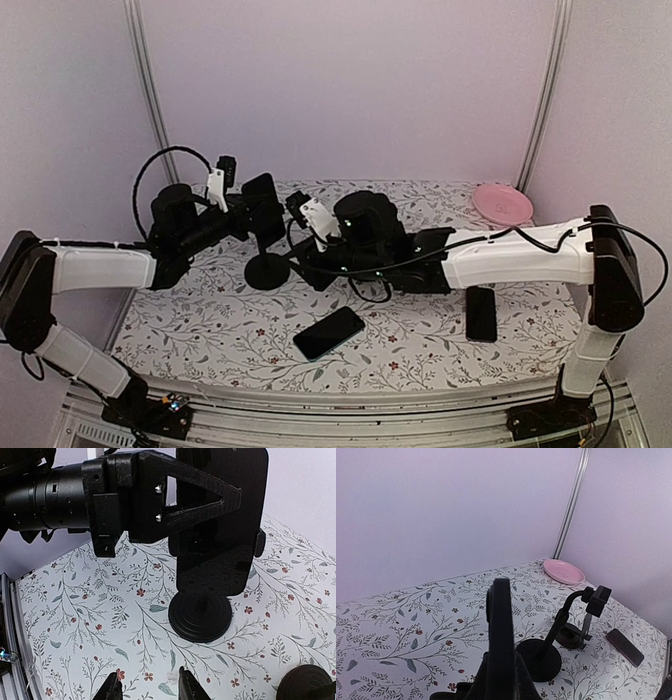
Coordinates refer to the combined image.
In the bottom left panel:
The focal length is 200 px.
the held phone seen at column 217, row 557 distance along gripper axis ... 9.7 centimetres
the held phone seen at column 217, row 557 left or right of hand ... Right
